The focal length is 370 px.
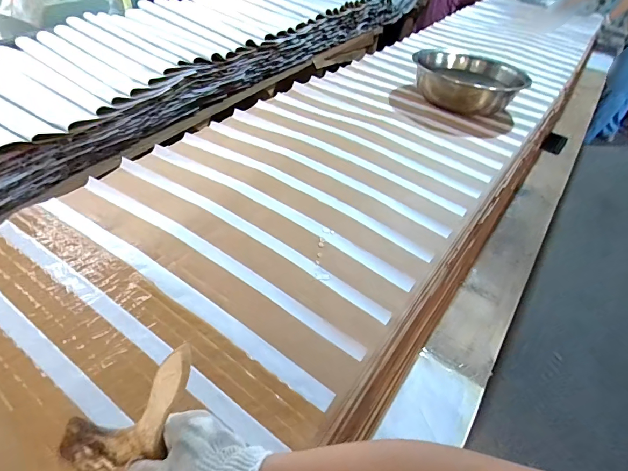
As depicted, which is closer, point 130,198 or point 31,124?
point 130,198

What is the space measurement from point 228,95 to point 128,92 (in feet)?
1.80

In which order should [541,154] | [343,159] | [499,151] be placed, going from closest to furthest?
[343,159] → [499,151] → [541,154]

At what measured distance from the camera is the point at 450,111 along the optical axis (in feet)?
3.89

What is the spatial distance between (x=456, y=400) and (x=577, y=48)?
2.03 meters

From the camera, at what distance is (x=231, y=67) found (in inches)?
71.08

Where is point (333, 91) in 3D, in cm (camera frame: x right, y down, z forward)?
(6.6, -48.5, 124.4)

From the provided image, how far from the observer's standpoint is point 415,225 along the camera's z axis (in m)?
0.77

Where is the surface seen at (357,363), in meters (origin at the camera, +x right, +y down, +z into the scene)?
(0.065, 0.192, 0.552)

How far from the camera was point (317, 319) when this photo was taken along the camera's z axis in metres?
0.58

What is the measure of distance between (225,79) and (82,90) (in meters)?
0.63

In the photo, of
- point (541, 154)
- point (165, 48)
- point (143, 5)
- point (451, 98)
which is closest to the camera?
point (451, 98)

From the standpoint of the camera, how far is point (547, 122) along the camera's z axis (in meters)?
1.26

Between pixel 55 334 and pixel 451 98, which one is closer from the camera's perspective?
pixel 55 334

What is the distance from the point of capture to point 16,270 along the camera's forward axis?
0.63 m

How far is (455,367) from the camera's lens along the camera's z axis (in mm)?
810

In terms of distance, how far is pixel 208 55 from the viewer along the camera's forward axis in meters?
1.70

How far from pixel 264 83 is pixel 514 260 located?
5.496 feet

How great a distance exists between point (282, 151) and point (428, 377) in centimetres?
63.0

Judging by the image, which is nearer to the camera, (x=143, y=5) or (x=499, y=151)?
(x=499, y=151)

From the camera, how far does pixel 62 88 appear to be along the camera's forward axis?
1402 millimetres

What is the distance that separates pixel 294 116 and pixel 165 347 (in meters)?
0.79

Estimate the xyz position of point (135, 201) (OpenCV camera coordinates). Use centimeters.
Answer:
(-37.2, -7.1, 77.0)
